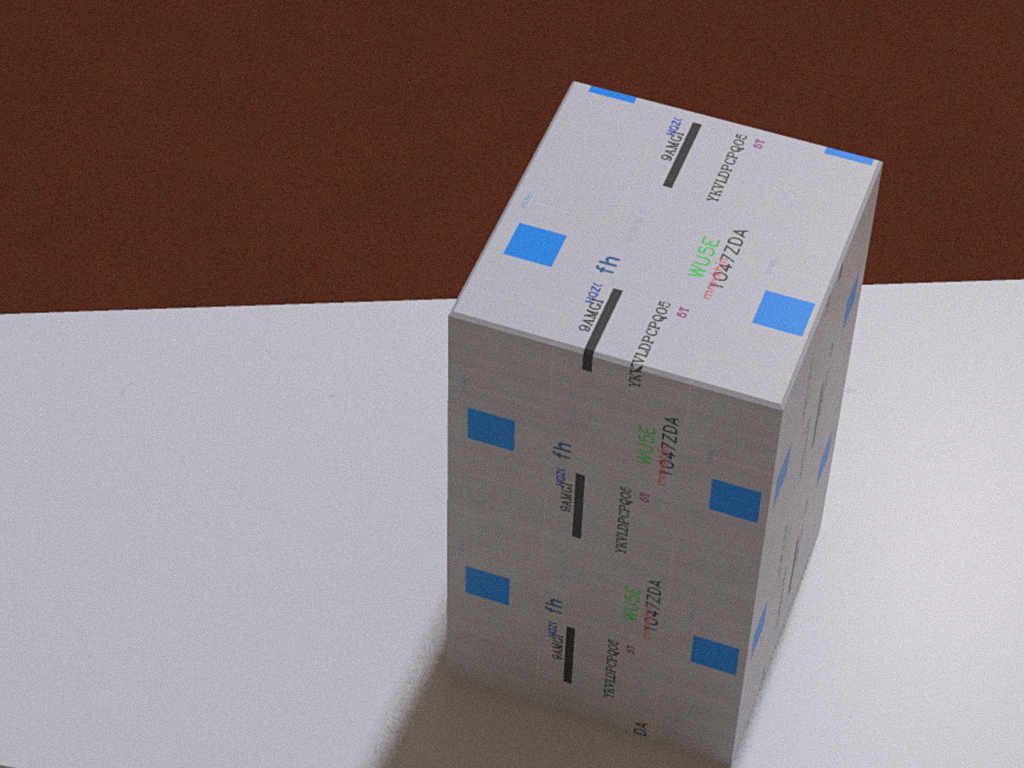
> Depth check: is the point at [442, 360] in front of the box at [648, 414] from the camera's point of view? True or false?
false
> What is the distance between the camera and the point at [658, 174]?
about 54.9 cm
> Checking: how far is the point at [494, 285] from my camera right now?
about 52.6 cm
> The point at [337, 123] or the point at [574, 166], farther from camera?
the point at [337, 123]
